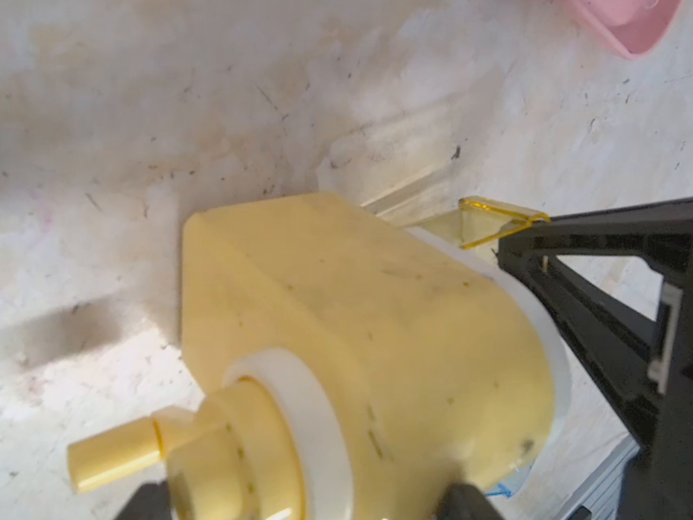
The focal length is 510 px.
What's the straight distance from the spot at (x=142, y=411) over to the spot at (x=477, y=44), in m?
0.162 m
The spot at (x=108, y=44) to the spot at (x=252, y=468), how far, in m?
Close to 0.084 m.
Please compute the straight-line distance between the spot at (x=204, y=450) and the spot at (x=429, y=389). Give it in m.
That's roughly 0.040 m.
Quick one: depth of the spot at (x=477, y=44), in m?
The camera is 0.186 m from the spot at (x=477, y=44).
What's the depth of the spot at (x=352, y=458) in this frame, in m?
I'd estimate 0.089 m.
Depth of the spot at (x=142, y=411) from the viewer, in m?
0.150 m, roughly.
